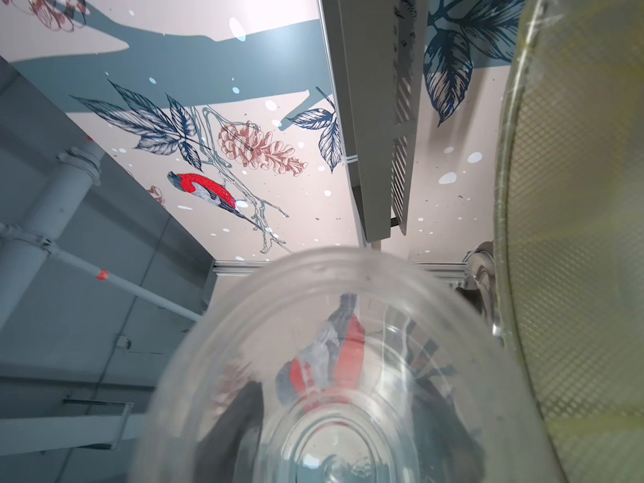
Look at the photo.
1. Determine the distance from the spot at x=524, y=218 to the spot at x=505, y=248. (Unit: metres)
0.020 m
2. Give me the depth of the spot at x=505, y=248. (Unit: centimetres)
16.6 cm
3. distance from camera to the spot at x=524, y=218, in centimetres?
16.1 cm
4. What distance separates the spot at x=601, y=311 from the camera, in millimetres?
137 mm
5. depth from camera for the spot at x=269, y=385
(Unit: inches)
6.0 in
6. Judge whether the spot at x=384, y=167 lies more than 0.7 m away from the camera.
nope
